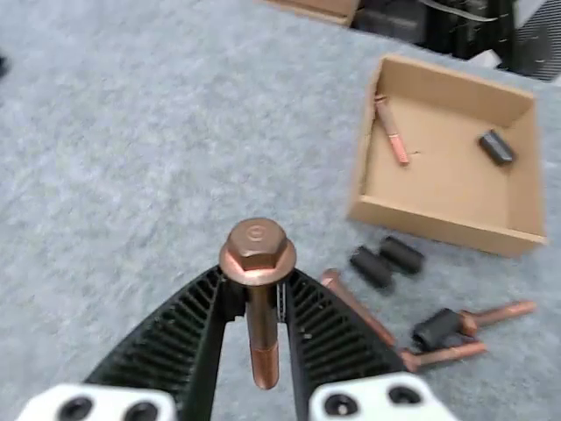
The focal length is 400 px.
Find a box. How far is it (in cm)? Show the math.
Location: (450, 196)
Endpoints: (361, 135), (540, 176)
Span in pixels = √((540 - 361)² + (176 - 135)²) = 184 px
True span ≈ 14.7 cm
Distance from the camera = focal length × true span / span in pixels = 400 × 14.7 / 184 = 32.0 cm
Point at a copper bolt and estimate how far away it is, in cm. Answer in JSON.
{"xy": [472, 320], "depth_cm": 29.5}
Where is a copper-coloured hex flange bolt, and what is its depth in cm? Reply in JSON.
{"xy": [258, 254], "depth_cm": 11.2}
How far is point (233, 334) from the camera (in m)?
0.291
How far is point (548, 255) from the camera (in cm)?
33.4
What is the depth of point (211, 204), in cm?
33.5
